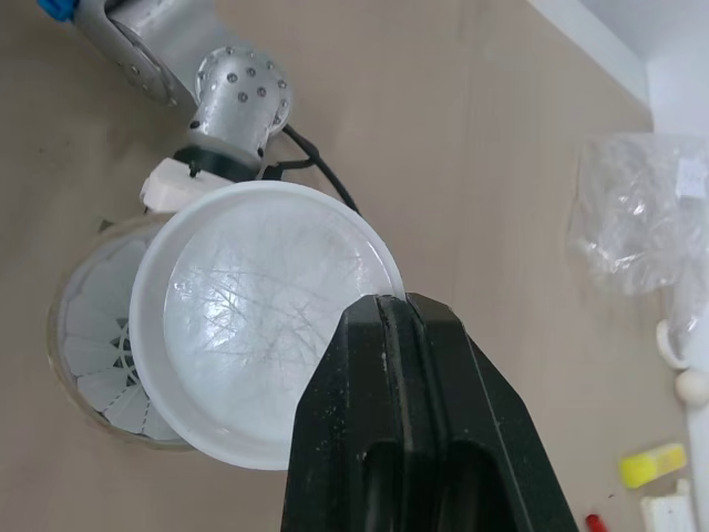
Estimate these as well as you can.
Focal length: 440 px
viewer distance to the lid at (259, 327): 10.8 centimetres.
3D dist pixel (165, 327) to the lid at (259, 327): 2.2 centimetres.
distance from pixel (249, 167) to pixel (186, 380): 15.6 centimetres.
